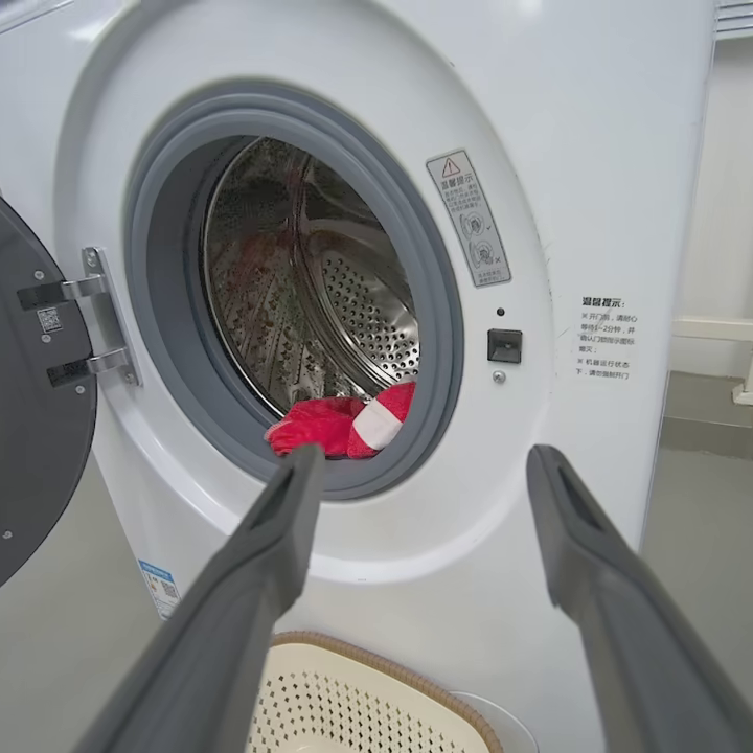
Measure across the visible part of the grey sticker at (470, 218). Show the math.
True span ≈ 8.3 cm
Edge pixels: (445, 155), (497, 284)
Apparent span = √((497 − 445)² + (284 − 155)²) = 139 px
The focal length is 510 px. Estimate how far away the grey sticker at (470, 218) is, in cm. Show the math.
Distance from the camera = focal length × true span ÷ apparent span = 510 × 8.3 ÷ 139 = 30.5 cm
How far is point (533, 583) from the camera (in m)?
0.387
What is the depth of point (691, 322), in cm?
115.5
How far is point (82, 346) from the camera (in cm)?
49.8
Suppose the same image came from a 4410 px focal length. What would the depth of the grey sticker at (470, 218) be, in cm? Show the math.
Distance from the camera = focal length × true span ÷ apparent span = 4410 × 8.3 ÷ 139 = 263.3 cm
